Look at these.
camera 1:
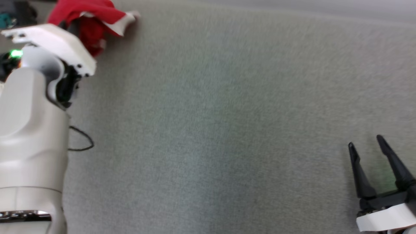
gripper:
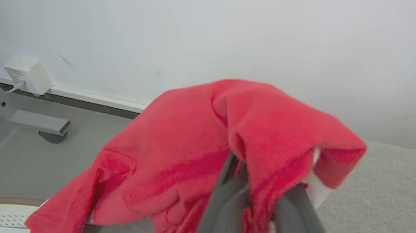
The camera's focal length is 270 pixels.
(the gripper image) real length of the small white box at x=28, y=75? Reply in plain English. close to 0.119 meters
